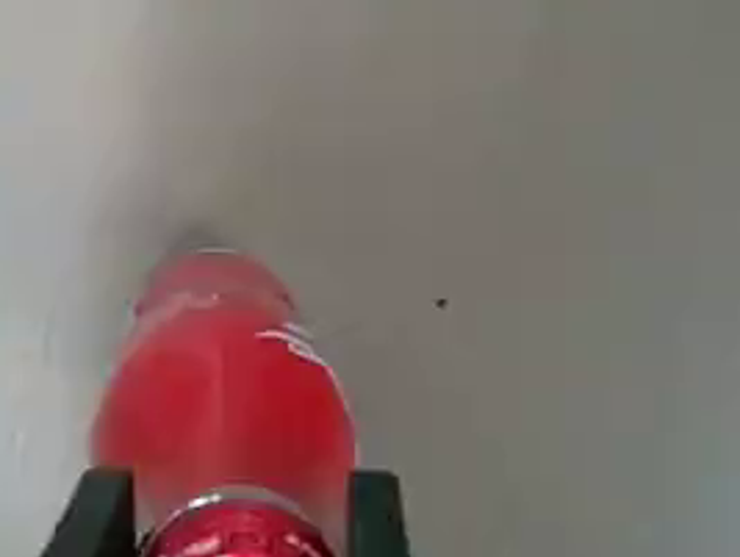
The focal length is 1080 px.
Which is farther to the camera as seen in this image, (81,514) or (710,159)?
(710,159)

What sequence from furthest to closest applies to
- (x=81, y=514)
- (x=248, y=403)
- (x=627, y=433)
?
(x=627, y=433) → (x=248, y=403) → (x=81, y=514)

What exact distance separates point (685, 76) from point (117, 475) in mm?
234

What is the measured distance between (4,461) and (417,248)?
136 millimetres

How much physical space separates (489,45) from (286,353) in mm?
153

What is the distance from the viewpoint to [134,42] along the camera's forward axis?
29.8 centimetres

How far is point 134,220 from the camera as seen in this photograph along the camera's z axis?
1.005 feet

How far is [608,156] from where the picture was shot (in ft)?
1.058

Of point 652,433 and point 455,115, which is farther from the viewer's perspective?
point 652,433

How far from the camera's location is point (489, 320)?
32.5cm

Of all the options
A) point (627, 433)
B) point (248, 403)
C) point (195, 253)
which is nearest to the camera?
point (248, 403)

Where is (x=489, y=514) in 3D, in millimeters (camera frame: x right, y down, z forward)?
(35, 70, 335)

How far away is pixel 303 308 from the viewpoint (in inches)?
12.48

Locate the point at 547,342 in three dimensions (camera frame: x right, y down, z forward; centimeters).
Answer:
(5.3, 1.8, 32.9)

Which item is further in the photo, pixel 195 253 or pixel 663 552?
pixel 663 552

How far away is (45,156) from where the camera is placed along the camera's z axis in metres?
0.300

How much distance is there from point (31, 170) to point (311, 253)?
0.084 metres

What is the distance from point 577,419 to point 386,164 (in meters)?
0.097

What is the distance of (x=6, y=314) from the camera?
1.003 ft

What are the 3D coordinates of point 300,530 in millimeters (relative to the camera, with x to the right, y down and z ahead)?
(-9, 31, 135)

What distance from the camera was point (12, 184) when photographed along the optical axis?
0.984 feet

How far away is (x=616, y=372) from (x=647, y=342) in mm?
13

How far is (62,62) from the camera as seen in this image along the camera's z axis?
0.296 meters
